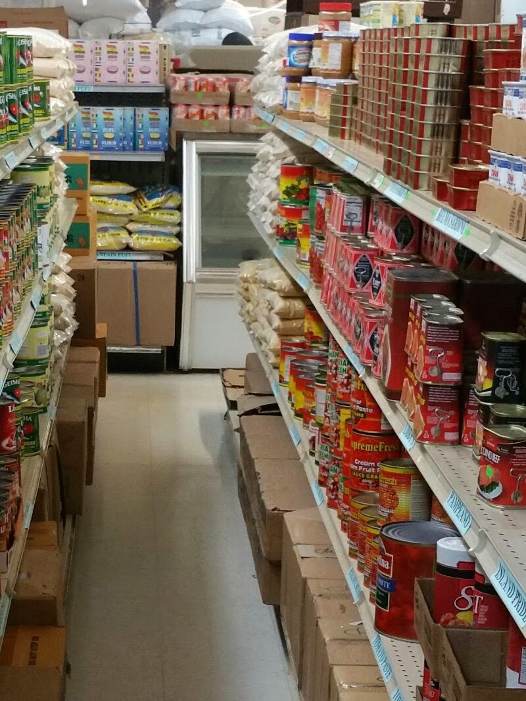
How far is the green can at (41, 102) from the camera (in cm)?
429.3
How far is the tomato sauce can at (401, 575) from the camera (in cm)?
264.8
